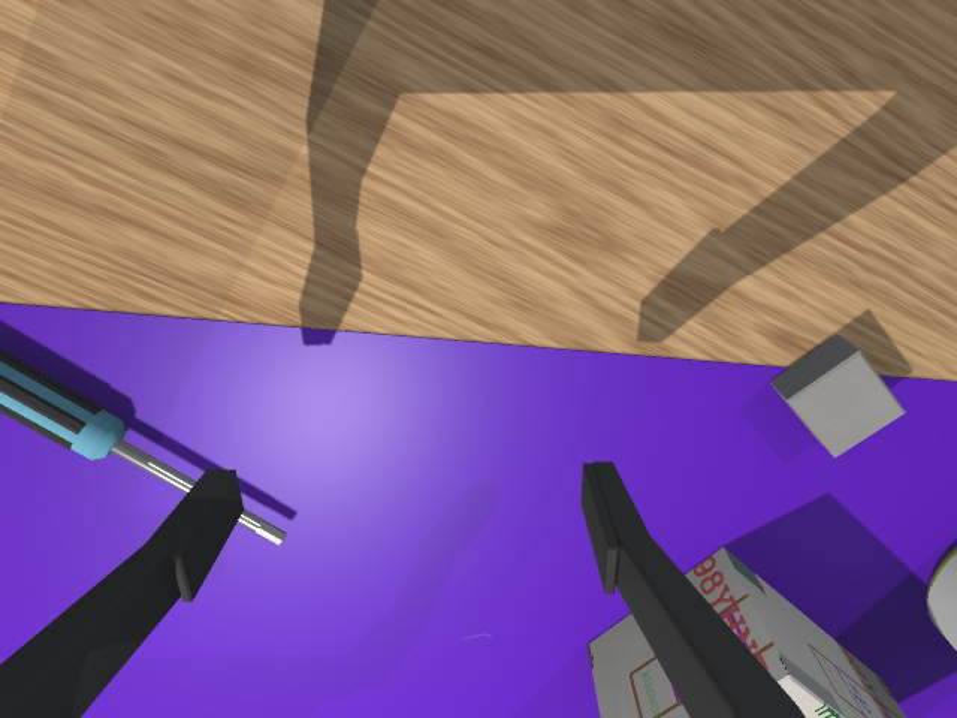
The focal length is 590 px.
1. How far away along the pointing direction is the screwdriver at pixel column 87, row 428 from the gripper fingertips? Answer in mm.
36
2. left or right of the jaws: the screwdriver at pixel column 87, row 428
left
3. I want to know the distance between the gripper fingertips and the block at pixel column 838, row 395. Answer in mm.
135
